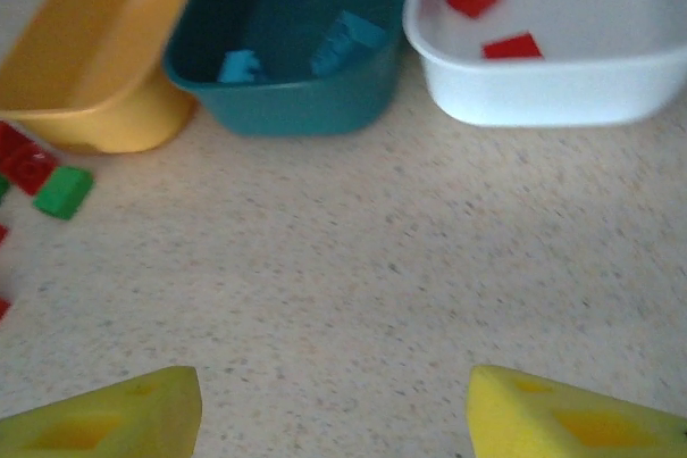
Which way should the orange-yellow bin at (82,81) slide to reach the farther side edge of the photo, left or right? right
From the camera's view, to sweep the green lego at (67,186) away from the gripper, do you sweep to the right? no
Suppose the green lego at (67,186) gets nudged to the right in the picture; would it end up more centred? yes
